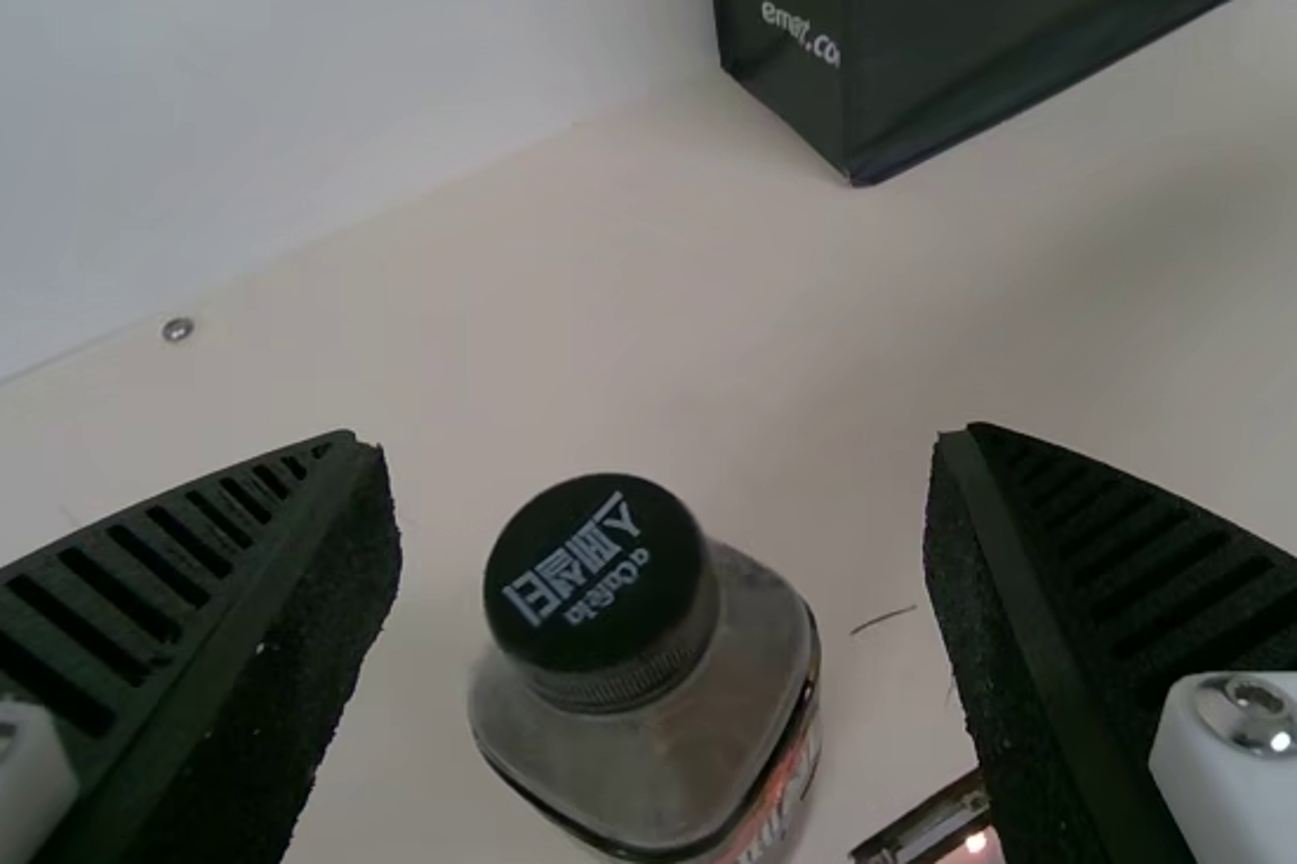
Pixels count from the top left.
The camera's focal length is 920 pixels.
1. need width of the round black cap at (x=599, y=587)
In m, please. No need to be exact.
0.04 m
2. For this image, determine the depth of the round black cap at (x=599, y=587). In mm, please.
152 mm
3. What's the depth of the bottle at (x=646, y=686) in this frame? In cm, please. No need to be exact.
15 cm
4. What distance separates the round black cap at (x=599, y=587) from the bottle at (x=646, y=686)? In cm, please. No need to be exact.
2 cm
